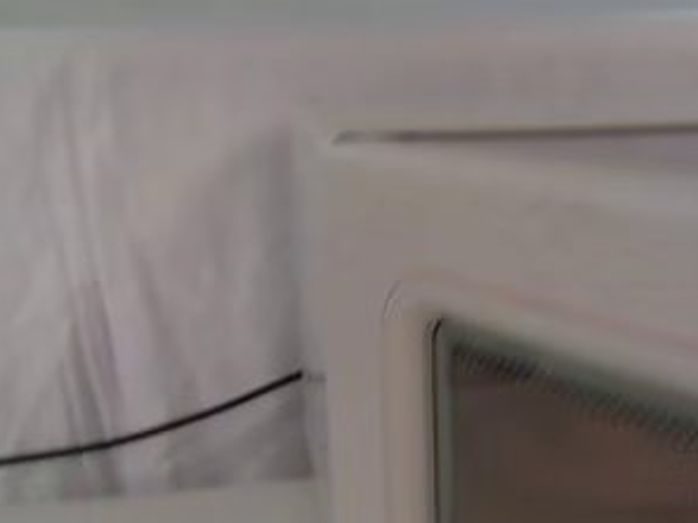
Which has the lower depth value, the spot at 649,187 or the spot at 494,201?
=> the spot at 649,187
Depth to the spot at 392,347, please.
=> about 13.2 in
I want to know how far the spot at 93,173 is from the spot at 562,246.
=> about 18.3 in
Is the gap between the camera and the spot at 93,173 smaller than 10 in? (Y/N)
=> N
